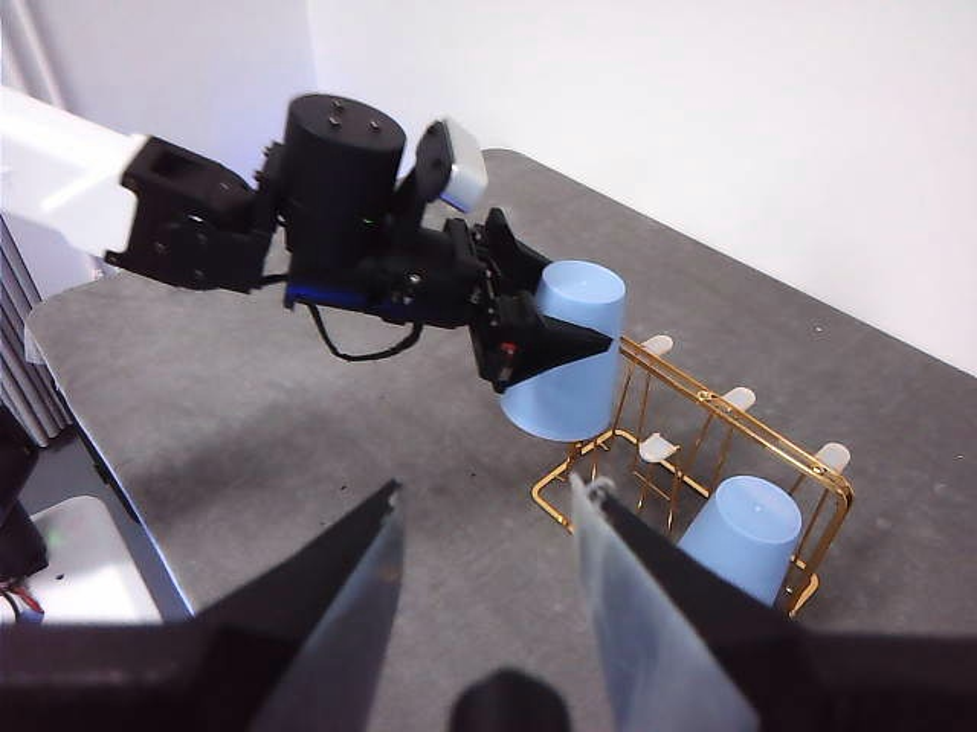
1. In 3D, how far are the fingertips from the pale blue cup at column 744, row 532?
1. 14 inches
2. 6 inches
1. 14 inches
